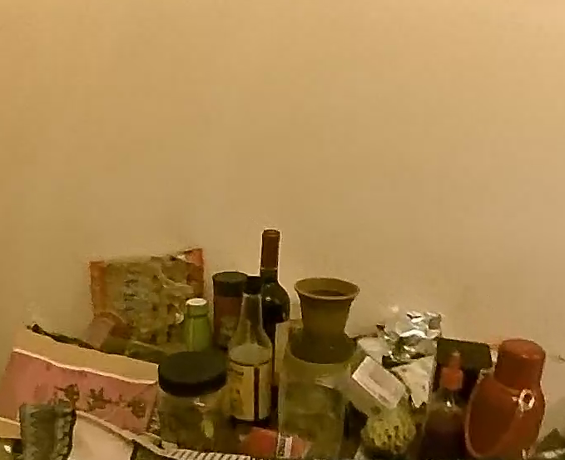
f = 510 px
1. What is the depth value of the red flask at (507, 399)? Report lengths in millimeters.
roughly 559 mm
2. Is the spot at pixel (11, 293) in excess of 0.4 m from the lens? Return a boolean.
true
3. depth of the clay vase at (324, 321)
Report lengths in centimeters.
roughly 62.5 cm
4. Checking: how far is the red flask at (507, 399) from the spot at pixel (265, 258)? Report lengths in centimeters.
roughly 37.9 cm
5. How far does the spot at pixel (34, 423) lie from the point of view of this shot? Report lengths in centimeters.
roughly 58.6 cm
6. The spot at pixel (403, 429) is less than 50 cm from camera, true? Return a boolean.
false
